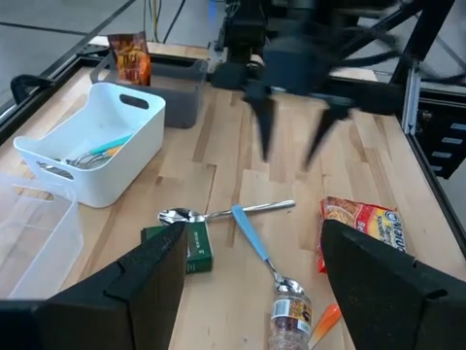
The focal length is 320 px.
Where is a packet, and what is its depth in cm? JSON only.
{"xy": [128, 44], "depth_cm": 59.8}
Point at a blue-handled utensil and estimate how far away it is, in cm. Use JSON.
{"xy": [285, 285], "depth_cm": 37.1}
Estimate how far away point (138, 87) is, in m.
0.537
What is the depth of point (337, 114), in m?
0.312
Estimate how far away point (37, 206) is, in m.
0.437
